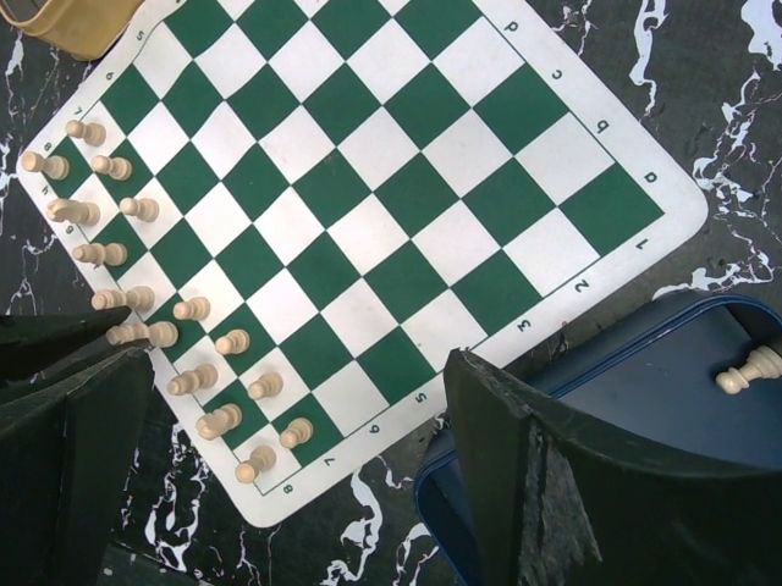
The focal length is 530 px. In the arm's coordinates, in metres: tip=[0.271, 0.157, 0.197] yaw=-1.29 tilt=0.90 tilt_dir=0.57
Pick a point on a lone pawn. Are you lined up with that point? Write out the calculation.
Lone pawn: at (756, 364)
Going straight down, the gripper lands at: (407, 320)
Offset right in the picture ~ 0.173 m
Offset up in the picture ~ -0.019 m
Picture right, in the arm's axes = (cos(yaw), sin(yaw)) = (cos(-1.29), sin(-1.29)) = (0.277, -0.961)
Picture up, in the arm's axes = (-sin(yaw), cos(yaw)) = (0.961, 0.277)
Move = offset right * picture right + offset up * picture up = 0.173 * (0.277, -0.961) + (-0.019) * (0.961, 0.277) = (0.030, -0.172) m
Goal = tip + move = (0.271, 0.157) + (0.030, -0.172) = (0.301, -0.015) m
Distance to move = sqrt(0.030**2 + (-0.172)**2) = 0.175 m
Lined up (within 0.02 m)? 0.175 >= 0.02, so no
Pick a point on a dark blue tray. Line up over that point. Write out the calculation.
Dark blue tray: at (659, 403)
Going straight down, the gripper lands at: (407, 320)
Offset right in the picture ~ 0.134 m
Offset up in the picture ~ -0.043 m
Picture right, in the arm's axes = (cos(yaw), sin(yaw)) = (cos(-1.29), sin(-1.29)) = (0.277, -0.961)
Picture up, in the arm's axes = (-sin(yaw), cos(yaw)) = (0.961, 0.277)
Move = offset right * picture right + offset up * picture up = 0.134 * (0.277, -0.961) + (-0.043) * (0.961, 0.277) = (-0.004, -0.141) m
Goal = tip + move = (0.271, 0.157) + (-0.004, -0.141) = (0.267, 0.016) m
Distance to move = sqrt((-0.004)**2 + (-0.141)**2) = 0.141 m
Lined up already (within 0.02 m)? 0.141 >= 0.02, so no
